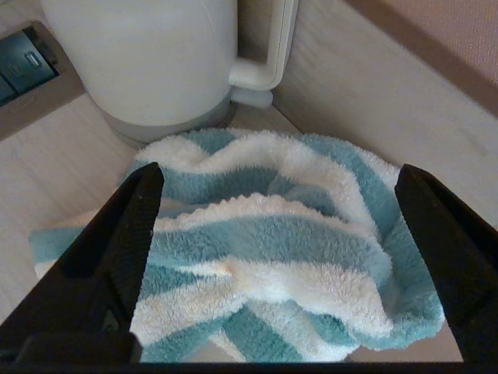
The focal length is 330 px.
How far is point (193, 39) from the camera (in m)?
0.24
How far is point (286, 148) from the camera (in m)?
0.25
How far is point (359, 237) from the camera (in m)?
0.20
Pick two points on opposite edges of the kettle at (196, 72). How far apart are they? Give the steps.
True size ≈ 16.2 cm
Opposite edges: (78, 72), (282, 72)
Apparent size = 282 - 78 = 204 px
